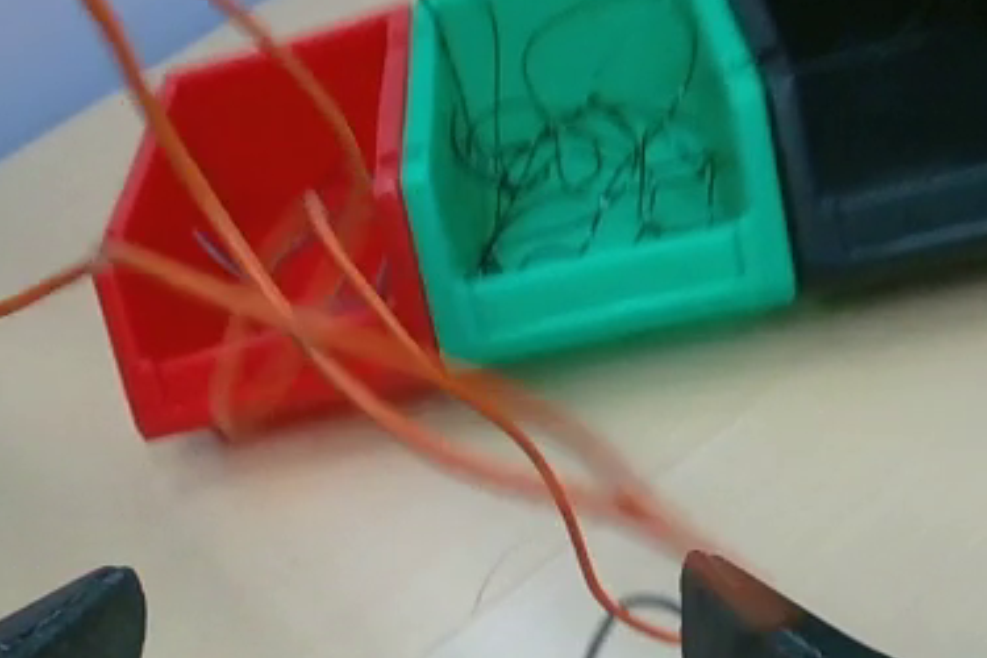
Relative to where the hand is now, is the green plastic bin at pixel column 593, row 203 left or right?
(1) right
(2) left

1

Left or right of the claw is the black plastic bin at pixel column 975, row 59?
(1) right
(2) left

1

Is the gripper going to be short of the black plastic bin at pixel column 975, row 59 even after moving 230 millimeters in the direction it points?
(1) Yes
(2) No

1

